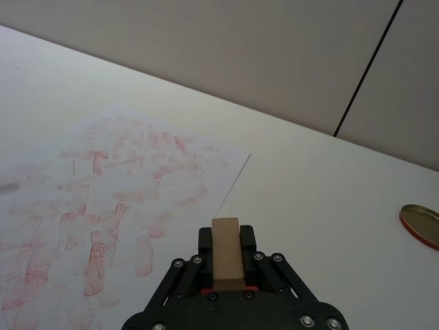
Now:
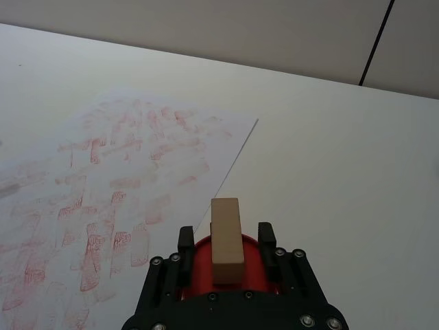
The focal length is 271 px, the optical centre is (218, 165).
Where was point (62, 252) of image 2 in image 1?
[65, 256]
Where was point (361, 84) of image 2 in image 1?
[335, 135]
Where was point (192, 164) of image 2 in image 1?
[191, 186]
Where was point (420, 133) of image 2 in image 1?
[384, 183]
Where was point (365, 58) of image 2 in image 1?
[341, 115]
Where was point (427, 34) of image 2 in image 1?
[390, 105]
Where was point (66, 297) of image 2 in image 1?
[69, 300]
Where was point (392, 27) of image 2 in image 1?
[364, 94]
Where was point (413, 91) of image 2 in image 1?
[377, 148]
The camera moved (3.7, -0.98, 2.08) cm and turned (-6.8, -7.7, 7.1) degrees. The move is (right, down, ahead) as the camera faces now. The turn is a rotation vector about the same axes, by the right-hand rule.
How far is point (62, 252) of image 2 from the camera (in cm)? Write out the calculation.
Match in image 1: (65, 256)
Lens distortion: small
With the camera's turn undone = (65, 256) rotated by (6.8, 7.7, -7.1) degrees = (123, 231)
Shift in x = 123 - 62 = 61 px
Pixels from centre = 123 - 218 = -95 px
Depth = (focal length · move right - pixels from centre · move ahead) / shift = (271 · 3.7 - (-95) · 2.08) / 61 = (1002.7 - (-197.6)) / 61 = 1200.3 / 61 = 19.7 cm
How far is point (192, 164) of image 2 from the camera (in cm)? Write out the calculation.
Match in image 1: (191, 186)
Lens distortion: small
With the camera's turn undone = (191, 186) rotated by (6.8, 7.7, -7.1) degrees = (228, 155)
Shift in x = 228 - 192 = 36 px
Pixels from centre = 228 - 218 = 10 px
Depth = (focal length · move right - pixels from centre · move ahead) / shift = (271 · 3.7 - 10 · 2.08) / 36 = (1002.7 - 20.8) / 36 = 981.9 / 36 = 27.3 cm
